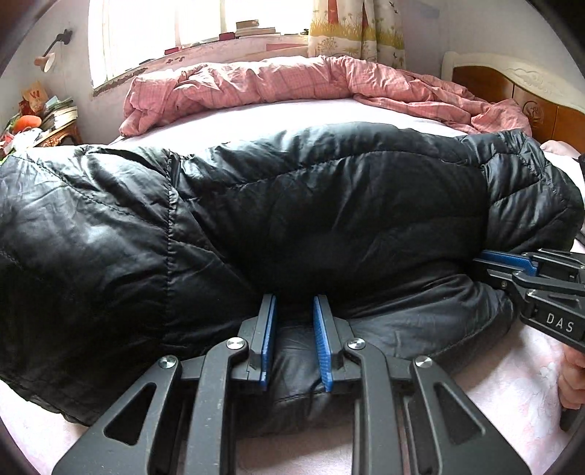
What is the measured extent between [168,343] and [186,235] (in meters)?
0.05

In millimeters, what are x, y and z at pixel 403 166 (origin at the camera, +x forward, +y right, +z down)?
(120, 70, -48)

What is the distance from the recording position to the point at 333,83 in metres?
0.75

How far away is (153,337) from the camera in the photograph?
0.08 metres

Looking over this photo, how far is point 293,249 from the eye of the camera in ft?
0.39

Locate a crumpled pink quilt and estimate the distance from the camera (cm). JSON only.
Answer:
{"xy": [278, 84], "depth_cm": 69.3}

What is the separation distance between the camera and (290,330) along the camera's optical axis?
108 mm

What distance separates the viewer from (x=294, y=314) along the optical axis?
11.7 centimetres

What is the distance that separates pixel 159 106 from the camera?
582mm

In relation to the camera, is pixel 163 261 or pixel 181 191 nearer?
pixel 163 261

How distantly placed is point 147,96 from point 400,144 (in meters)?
0.84

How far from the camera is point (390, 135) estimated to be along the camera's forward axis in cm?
12.5

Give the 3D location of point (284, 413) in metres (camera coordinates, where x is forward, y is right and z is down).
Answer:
(0.073, -0.003, 0.070)

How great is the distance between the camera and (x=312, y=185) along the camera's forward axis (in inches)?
4.58

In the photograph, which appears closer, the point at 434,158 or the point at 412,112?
the point at 434,158

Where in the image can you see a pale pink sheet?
(494,384)

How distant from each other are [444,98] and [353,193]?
0.87 meters

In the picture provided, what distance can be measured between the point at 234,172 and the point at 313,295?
0.08 m

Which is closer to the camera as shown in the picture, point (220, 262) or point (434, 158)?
point (220, 262)

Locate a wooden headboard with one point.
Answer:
[530,99]
